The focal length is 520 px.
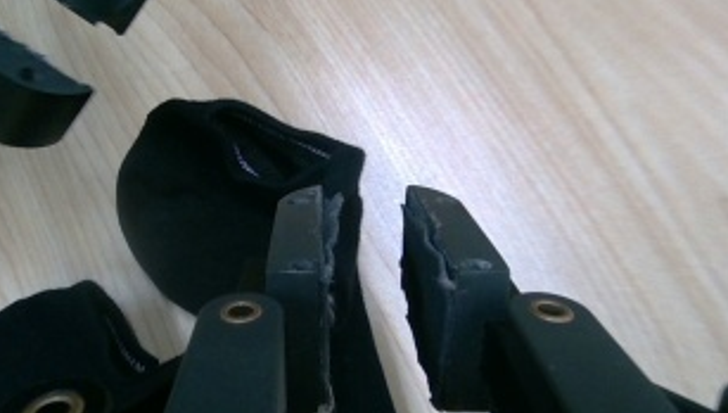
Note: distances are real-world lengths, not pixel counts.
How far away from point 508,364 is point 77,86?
0.10m

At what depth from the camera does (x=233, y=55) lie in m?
0.19

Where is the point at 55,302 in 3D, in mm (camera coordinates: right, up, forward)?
(-87, -27, 139)

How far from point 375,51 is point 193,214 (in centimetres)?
9.1

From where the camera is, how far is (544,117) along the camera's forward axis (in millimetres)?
175

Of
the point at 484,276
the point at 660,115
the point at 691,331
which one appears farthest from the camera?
the point at 660,115

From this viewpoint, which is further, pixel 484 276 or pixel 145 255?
pixel 145 255

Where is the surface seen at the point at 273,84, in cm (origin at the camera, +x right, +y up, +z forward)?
(-3.3, 4.4, 18.4)

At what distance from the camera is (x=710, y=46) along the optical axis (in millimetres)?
182

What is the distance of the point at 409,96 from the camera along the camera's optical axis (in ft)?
0.59

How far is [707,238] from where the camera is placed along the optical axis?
0.521 ft

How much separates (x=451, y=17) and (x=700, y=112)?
0.286 ft

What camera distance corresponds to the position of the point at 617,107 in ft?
0.57

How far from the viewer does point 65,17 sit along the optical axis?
0.20 meters

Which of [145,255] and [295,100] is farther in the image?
[295,100]

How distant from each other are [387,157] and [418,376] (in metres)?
0.07

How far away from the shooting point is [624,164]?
0.551 feet

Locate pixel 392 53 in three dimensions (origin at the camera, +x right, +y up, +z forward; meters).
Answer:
(0.010, 0.055, 0.187)

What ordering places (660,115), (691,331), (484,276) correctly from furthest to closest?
(660,115)
(691,331)
(484,276)

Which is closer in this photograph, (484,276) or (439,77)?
(484,276)

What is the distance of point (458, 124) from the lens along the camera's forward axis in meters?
0.17
